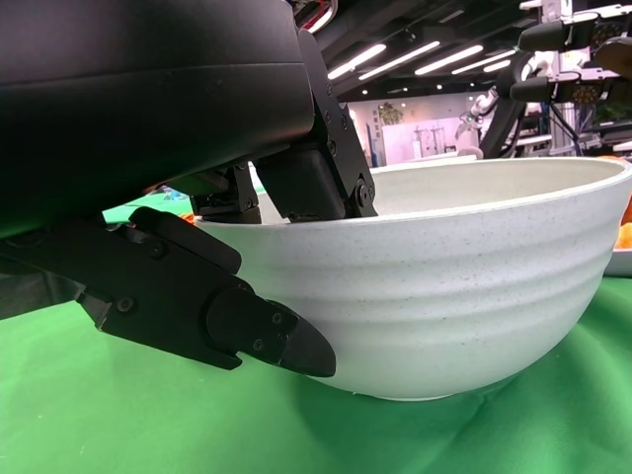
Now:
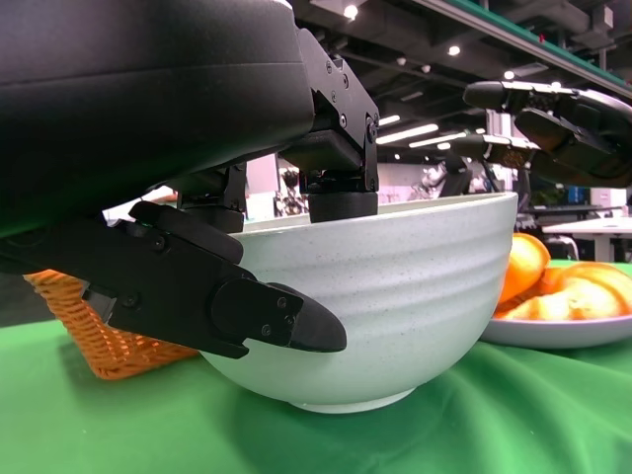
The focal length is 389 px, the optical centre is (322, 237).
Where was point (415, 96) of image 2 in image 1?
[455, 15]
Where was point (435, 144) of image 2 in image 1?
[482, 67]
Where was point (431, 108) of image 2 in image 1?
[474, 26]
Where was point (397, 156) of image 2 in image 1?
[439, 86]
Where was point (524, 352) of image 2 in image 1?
[620, 281]
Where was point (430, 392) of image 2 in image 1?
hidden
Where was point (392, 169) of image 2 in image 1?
[434, 101]
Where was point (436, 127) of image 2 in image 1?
[482, 48]
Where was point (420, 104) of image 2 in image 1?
[461, 24]
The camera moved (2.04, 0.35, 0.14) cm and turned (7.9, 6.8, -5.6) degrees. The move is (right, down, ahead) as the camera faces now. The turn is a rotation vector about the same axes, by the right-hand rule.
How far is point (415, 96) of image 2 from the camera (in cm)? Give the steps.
In image 1: (455, 15)
Lens distortion: small
Without the rotation = (455, 15) rotated by (-7.9, -6.8, 5.6) degrees = (415, 98)
Parallax in y = 98 − 96 = 2 px, too small to triangulate
Depth ≈ 595.2 cm
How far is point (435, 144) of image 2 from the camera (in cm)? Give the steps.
In image 1: (482, 67)
Lens distortion: small
Without the rotation = (482, 67) rotated by (-7.9, -6.8, 5.6) degrees = (436, 146)
Parallax in y = 146 − 144 = 2 px, too small to triangulate
Depth ≈ 586.2 cm
